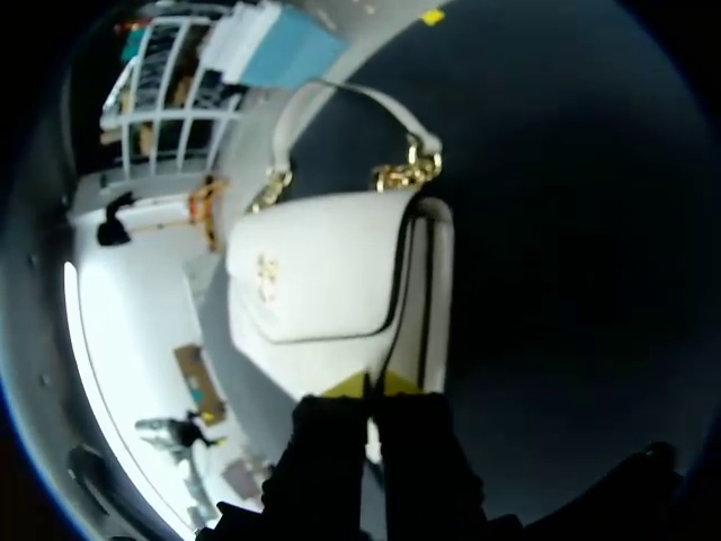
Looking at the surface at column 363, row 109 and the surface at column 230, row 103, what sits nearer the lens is the surface at column 363, row 109.
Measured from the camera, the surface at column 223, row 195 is 2464 mm away.
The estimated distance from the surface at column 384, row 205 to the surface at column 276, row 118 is 2010 mm.
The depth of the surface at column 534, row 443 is 97 mm.
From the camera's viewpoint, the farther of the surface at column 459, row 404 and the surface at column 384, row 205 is the surface at column 459, row 404.
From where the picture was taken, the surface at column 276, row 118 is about 1485 mm away.
